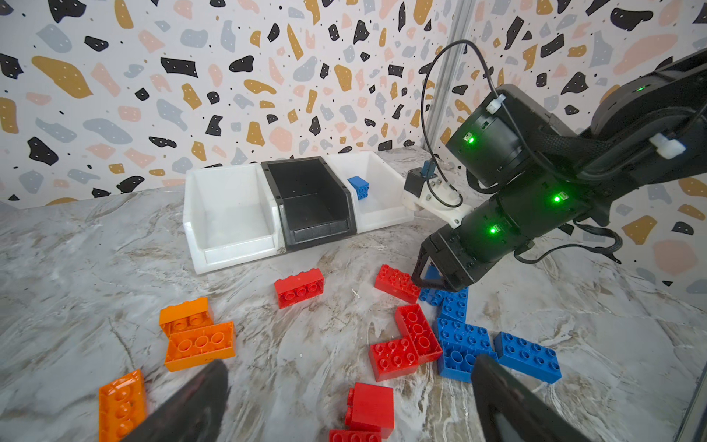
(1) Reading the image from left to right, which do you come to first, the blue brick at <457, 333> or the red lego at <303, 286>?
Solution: The red lego.
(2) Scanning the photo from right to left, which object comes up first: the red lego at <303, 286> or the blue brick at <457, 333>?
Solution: The blue brick.
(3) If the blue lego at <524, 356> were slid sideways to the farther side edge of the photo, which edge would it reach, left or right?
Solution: Left.
